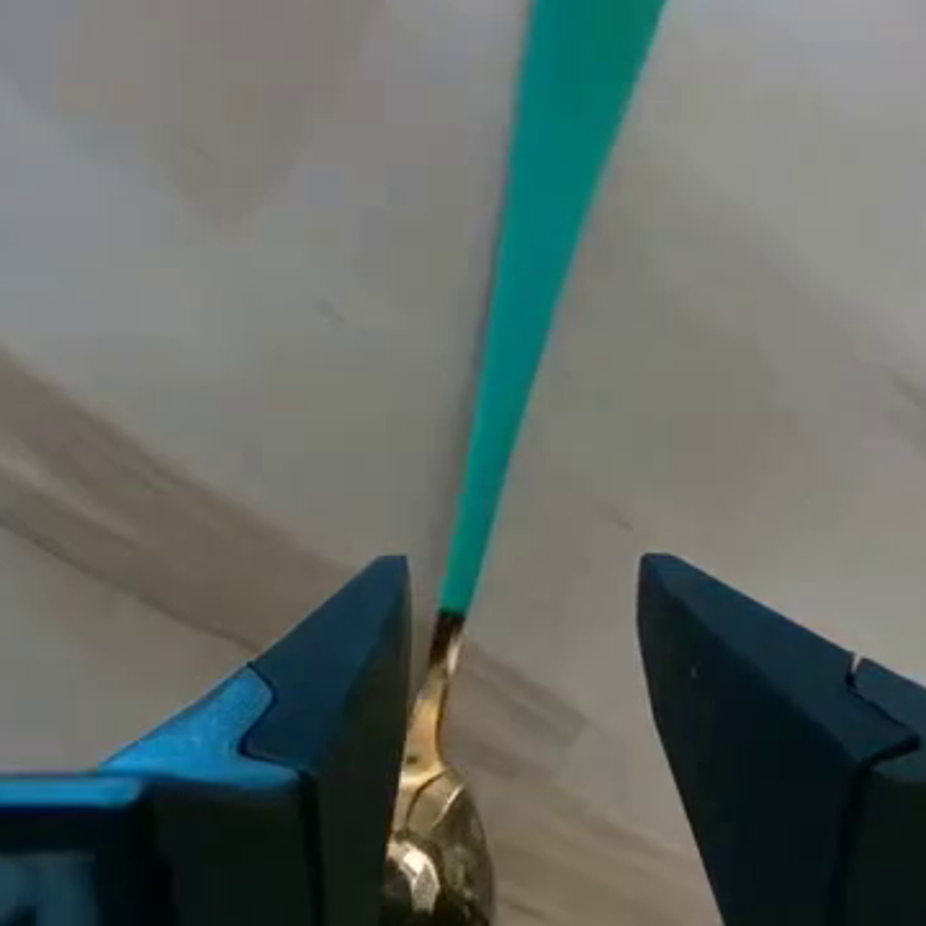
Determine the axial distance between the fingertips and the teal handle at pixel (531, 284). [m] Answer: 0.025
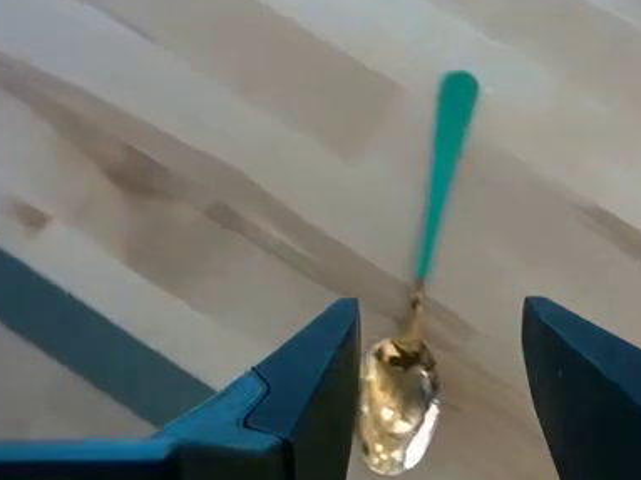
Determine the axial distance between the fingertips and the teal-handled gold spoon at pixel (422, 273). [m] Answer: 0.115
